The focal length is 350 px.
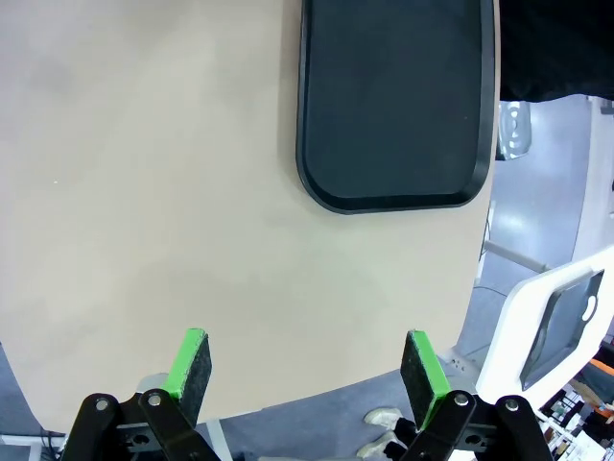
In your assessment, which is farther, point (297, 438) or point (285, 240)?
point (297, 438)

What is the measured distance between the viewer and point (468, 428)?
0.082m

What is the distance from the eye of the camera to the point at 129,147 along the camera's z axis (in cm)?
25.2

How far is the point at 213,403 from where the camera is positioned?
1.186 ft

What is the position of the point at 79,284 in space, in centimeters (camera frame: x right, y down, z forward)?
(-20.7, 4.2, 26.4)

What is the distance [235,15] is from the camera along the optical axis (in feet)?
0.823

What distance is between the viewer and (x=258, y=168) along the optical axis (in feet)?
0.994

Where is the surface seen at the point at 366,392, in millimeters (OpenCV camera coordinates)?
(322, 841, 1754)

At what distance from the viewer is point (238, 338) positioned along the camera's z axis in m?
0.348

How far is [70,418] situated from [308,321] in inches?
12.05

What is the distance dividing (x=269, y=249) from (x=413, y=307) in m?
0.225

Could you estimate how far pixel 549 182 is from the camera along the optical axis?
1.937 m

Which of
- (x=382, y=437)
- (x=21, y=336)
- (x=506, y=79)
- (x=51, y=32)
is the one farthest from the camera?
(x=382, y=437)

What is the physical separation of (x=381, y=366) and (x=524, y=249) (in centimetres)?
202.4

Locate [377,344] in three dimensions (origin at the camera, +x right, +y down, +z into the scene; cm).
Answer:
(9.1, 13.9, 43.5)

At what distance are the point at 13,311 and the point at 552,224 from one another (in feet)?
9.093

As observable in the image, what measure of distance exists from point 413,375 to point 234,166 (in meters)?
0.235

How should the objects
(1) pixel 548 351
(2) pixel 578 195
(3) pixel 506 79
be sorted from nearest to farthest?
1. (3) pixel 506 79
2. (1) pixel 548 351
3. (2) pixel 578 195

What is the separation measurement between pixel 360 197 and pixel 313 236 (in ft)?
0.205

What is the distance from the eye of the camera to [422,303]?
447 mm

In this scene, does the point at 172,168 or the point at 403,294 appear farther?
the point at 403,294

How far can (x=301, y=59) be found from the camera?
10.84 inches
